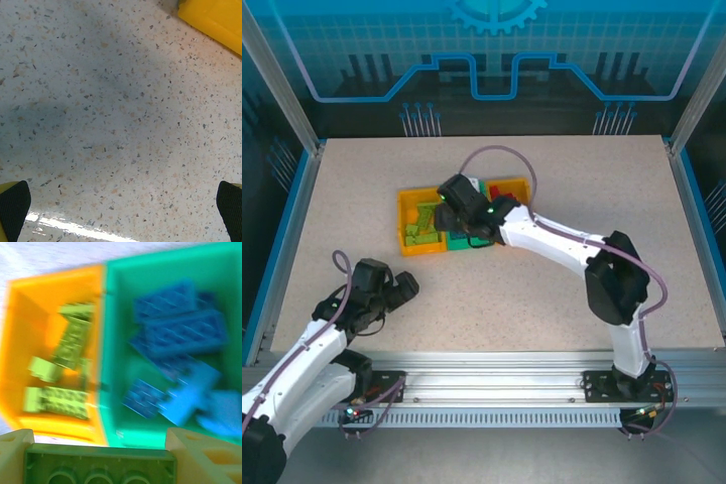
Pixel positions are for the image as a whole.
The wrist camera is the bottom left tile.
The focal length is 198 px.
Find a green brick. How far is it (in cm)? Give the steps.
Location: (98, 466)
Endpoints: (24, 463), (176, 463)
Span in the image = 176 - 24 = 152 px
Real span ≈ 5.8 cm
Distance = focal length × real span / span in the image = 198 × 5.8 / 152 = 7.6 cm
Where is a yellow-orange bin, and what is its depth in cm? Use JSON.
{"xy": [25, 343], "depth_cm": 24.6}
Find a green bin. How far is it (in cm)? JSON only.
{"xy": [121, 318], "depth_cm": 20.0}
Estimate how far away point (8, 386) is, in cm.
22.6
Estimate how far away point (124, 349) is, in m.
0.21
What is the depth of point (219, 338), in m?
0.18
